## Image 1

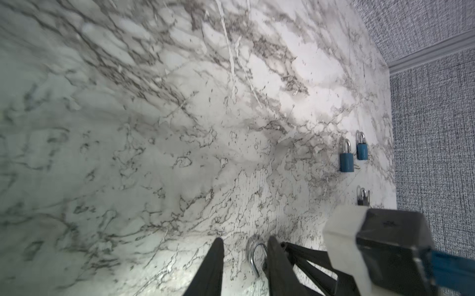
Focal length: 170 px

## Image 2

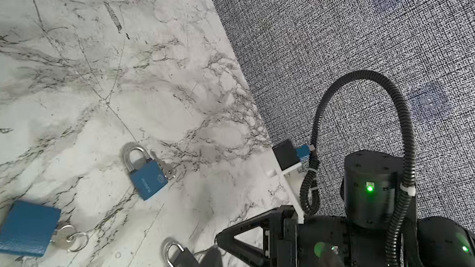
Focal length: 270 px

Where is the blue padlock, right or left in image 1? right
